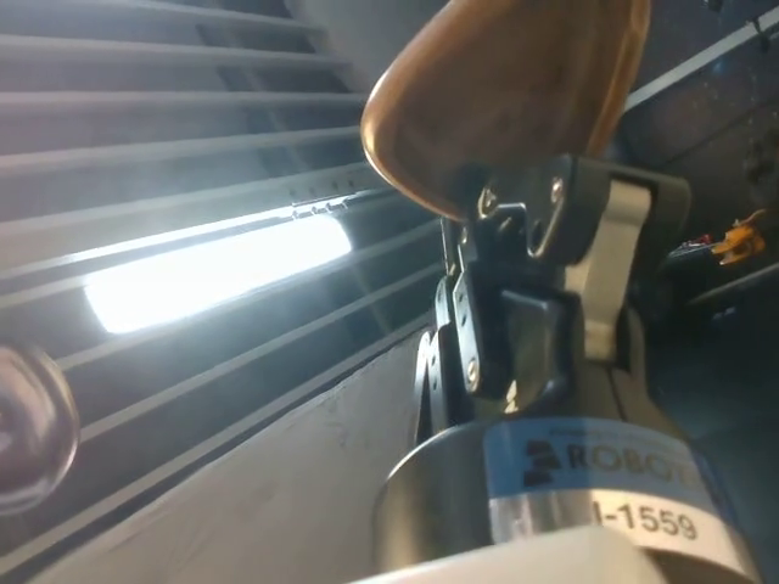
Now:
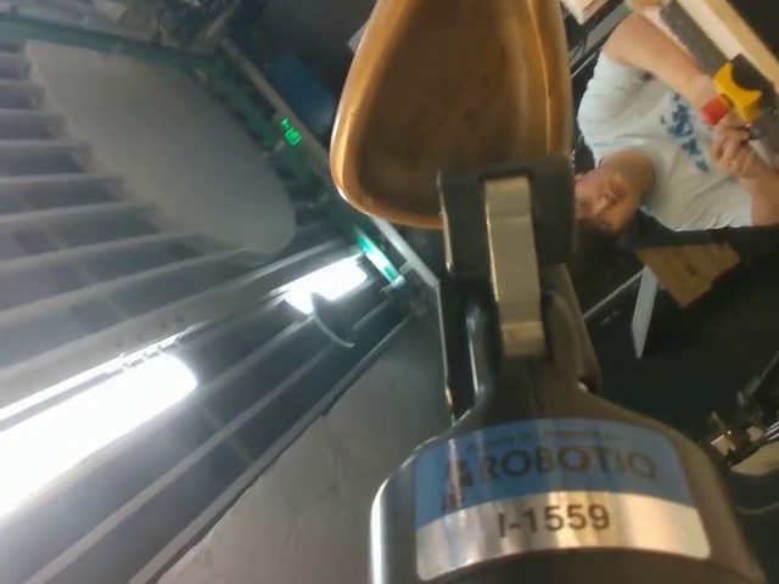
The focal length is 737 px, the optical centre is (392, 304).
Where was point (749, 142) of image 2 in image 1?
out of view
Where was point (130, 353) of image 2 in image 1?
[301, 204]
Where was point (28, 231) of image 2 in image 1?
[232, 67]
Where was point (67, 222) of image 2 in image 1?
[268, 65]
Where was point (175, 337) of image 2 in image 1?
[343, 199]
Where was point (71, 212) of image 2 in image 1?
[273, 56]
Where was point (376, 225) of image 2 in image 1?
hidden
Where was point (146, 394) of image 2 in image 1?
[307, 246]
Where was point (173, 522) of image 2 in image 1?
[308, 367]
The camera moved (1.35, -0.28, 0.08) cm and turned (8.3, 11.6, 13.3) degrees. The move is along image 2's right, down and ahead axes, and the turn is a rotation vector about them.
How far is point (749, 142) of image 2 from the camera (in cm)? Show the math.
In image 1: out of view, so can't triangulate
Depth by eye ≈ 145.8 cm
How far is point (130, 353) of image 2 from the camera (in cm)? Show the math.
In image 1: (301, 204)
Lens distortion: small
Corrected for the turn = (301, 204) rotated by (-8.3, -11.6, -13.3) degrees = (136, 351)
Shift in x = 136 - 130 = 6 px, too small to triangulate
Depth by eye ≈ 251.0 cm
